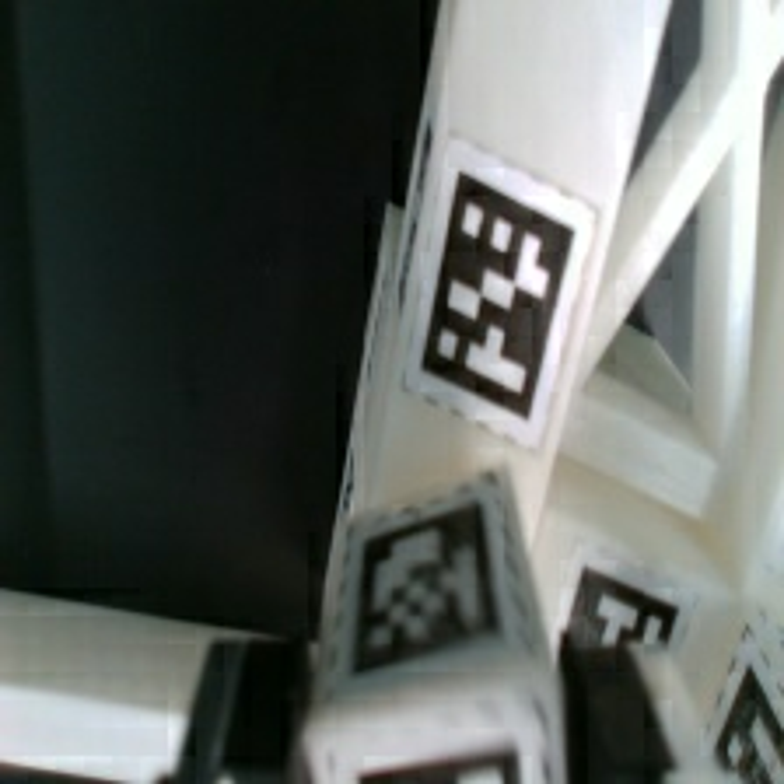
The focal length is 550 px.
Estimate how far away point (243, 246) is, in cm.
19.0
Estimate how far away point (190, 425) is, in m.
0.204
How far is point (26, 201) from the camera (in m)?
0.185
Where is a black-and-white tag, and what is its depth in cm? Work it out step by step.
Position in the image: (505, 253)
Endpoints: (420, 275), (570, 310)
Size in the image = √((570 − 420)² + (310 − 275)²) = 154 px
True size ≈ 2.5 cm
Depth = focal length × true size ÷ size in the image = 550 × 2.5 ÷ 154 = 8.9 cm
